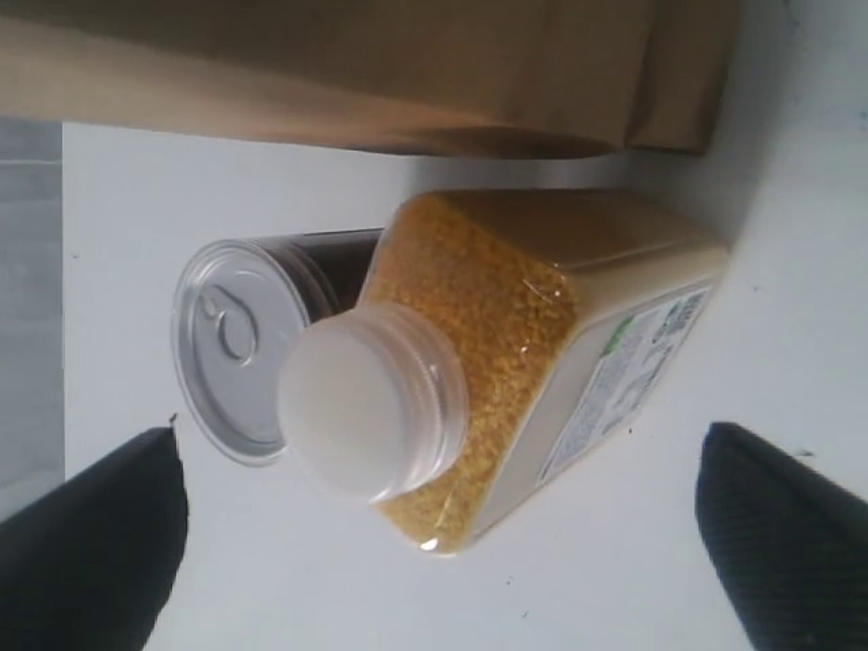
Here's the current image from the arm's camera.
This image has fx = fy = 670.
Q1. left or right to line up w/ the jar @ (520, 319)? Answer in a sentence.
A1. That's right.

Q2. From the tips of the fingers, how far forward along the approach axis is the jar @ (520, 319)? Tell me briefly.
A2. 3.0 cm ahead.

